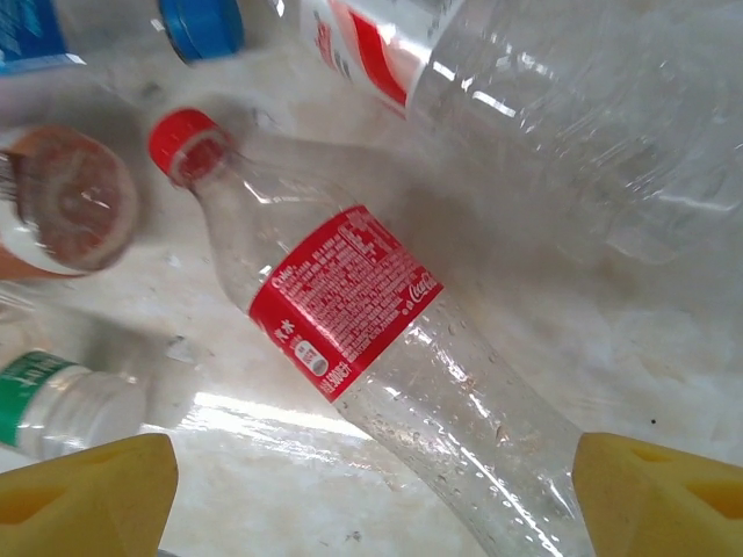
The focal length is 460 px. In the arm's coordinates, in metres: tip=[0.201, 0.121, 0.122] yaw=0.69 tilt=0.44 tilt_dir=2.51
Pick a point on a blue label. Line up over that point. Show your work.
Blue label: pixel (31, 41)
Going straight down, the gripper lands at: (393, 386)
Gap right in the image: about -0.124 m
Gap up in the image: about 0.120 m
Image right, in the arm's axes = (cos(yaw), sin(yaw)) = (cos(0.69), sin(0.69)) = (0.771, 0.637)
Image up, in the arm's axes = (-sin(yaw), cos(yaw)) = (-0.637, 0.771)
Move = gap right * image right + gap up * image up = -0.124 * (0.771, 0.637) + 0.120 * (-0.637, 0.771) = (-0.172, 0.014) m
Target = tip + move = (0.201, 0.121) + (-0.172, 0.014) = (0.029, 0.135) m
Length of the move = sqrt((-0.172)^2 + 0.014^2) = 0.173 m
Lined up already (within 0.02 m)? 0.173 >= 0.02, so no
